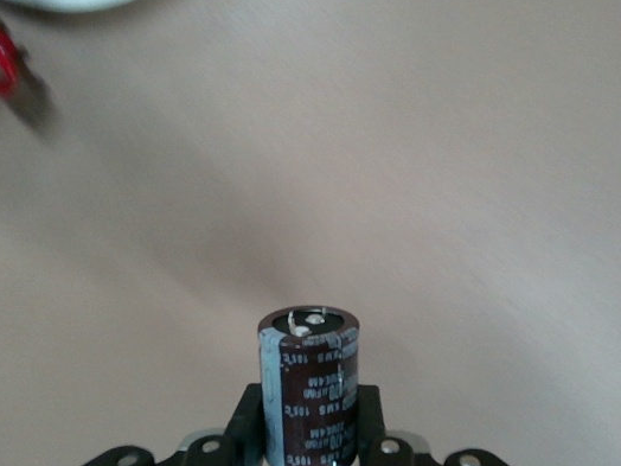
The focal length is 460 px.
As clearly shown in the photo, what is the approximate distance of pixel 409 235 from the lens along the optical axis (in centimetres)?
21.4

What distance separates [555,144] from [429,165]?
57 millimetres

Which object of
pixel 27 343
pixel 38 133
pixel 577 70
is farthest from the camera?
pixel 27 343

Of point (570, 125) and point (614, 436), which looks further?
point (614, 436)

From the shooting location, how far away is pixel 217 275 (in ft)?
0.736

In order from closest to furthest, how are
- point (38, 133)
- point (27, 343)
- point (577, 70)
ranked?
point (577, 70)
point (38, 133)
point (27, 343)

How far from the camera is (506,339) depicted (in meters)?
0.221

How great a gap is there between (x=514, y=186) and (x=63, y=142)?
207 mm

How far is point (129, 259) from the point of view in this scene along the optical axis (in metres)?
0.226

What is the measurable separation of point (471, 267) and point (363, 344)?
65 mm

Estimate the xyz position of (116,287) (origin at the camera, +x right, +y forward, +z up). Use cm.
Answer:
(-9.4, 22.9, -2.7)

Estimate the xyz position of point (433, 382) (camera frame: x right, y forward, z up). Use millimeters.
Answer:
(63, 228, -77)

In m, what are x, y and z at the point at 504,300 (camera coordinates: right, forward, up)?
(0.095, 0.217, -0.033)

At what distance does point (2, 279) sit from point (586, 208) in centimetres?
28.2

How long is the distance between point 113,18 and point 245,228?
10.5 cm

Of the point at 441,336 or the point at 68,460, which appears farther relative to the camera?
the point at 68,460

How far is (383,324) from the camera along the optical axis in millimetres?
224

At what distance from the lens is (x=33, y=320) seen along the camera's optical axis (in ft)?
0.773

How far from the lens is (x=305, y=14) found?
0.199 metres

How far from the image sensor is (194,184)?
21.6 cm

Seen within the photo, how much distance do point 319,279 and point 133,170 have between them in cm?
9.9

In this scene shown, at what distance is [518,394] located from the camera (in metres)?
0.226

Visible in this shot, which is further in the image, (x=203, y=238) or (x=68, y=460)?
(x=68, y=460)
